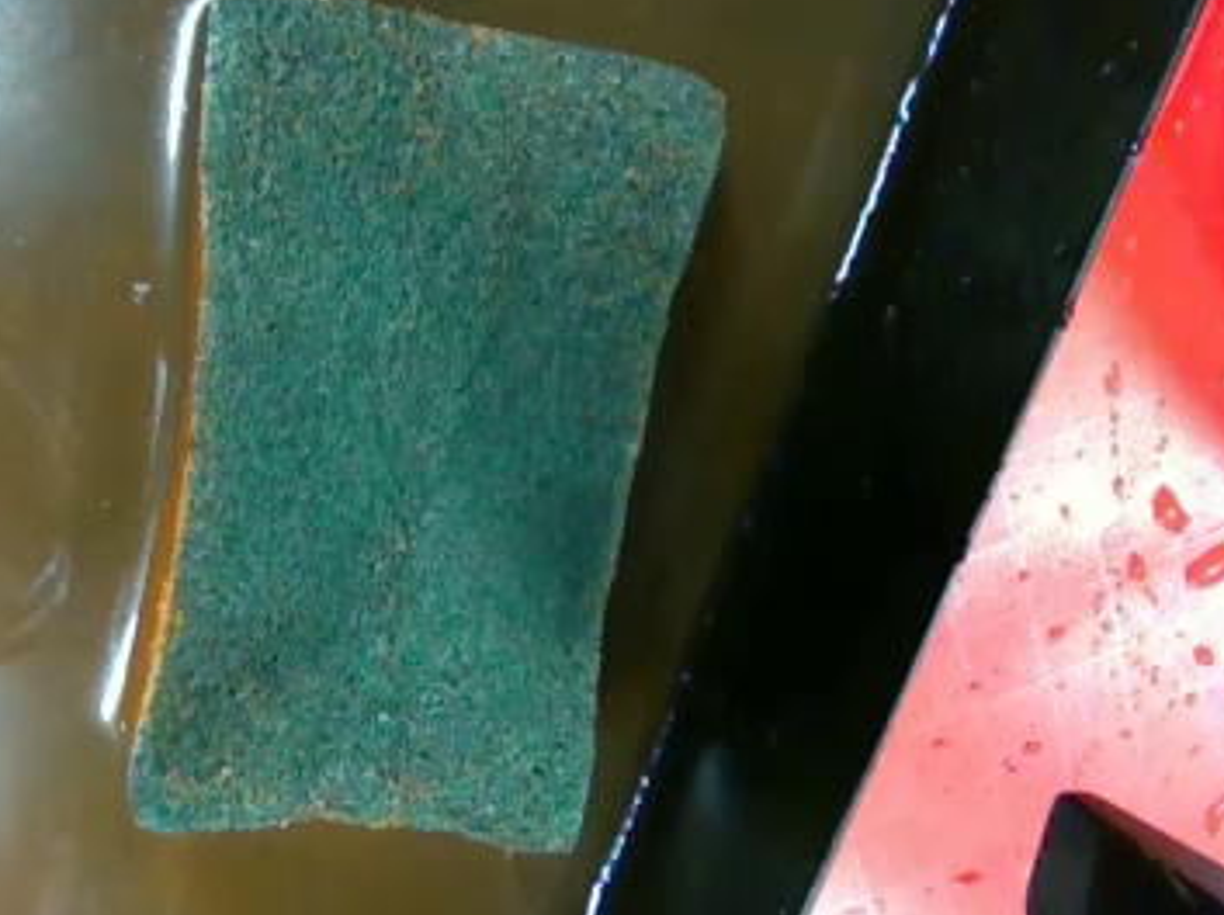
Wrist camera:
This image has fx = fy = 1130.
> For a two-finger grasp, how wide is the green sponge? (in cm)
Around 5.8 centimetres.
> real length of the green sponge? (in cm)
Around 10.3 centimetres.
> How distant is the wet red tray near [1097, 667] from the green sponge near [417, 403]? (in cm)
Around 11.6 centimetres.
